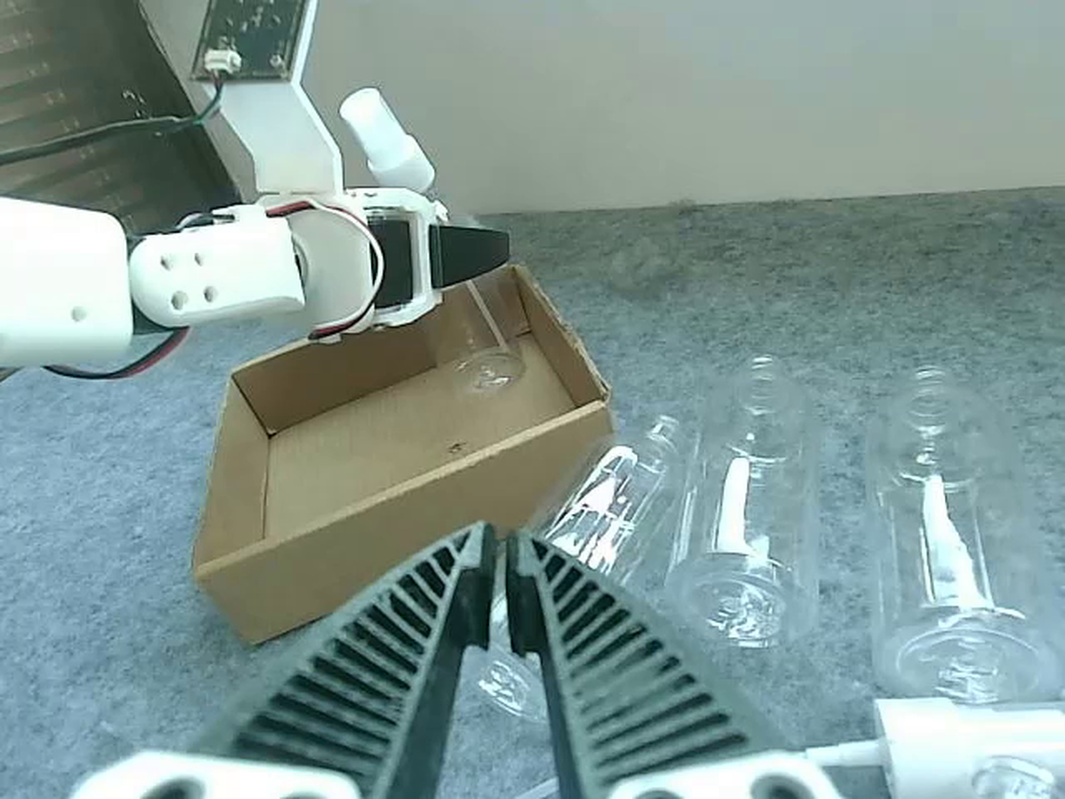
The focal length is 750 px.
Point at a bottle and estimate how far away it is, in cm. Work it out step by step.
Position in the image: (741, 581)
Edges: (681, 501), (816, 501)
Size in pixels = 816 − 681 = 135 px
Actual size ≈ 4.5 cm
Depth = focal length × actual size ÷ size in pixels = 750 × 4.5 ÷ 135 = 25.0 cm
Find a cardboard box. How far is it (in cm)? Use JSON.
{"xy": [356, 448], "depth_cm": 35.1}
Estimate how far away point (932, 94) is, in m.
0.361
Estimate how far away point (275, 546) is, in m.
0.249
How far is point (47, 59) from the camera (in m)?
0.558
